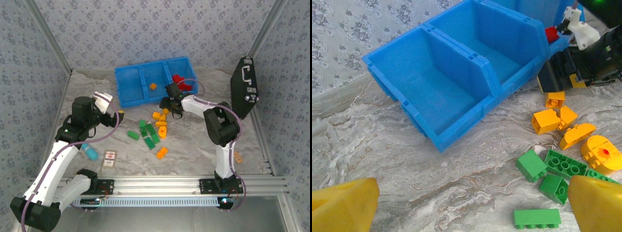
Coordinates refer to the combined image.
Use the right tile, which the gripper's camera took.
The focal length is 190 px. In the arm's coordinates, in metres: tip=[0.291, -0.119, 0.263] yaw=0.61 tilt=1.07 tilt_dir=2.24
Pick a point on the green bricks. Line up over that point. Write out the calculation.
Green bricks: pixel (537, 219)
Going straight down, the gripper lands at: (488, 230)
Error right in the picture ≈ 0.070 m
Error up in the picture ≈ 0.011 m
Picture right, in the arm's axes = (cos(yaw), sin(yaw)) = (cos(0.61), sin(0.61)) = (0.820, 0.573)
Picture up, in the arm's axes = (-sin(yaw), cos(yaw)) = (-0.573, 0.820)
Move = error right × picture right + error up × picture up = 0.070 × (0.820, 0.573) + 0.011 × (-0.573, 0.820) = (0.051, 0.049) m
Goal = tip + move = (0.291, -0.119) + (0.051, 0.049) = (0.342, -0.070) m
Distance to move = √(0.051² + 0.049²) = 0.071 m
Lined up before moving (within 0.02 m)? 0.071 ≥ 0.02, so no
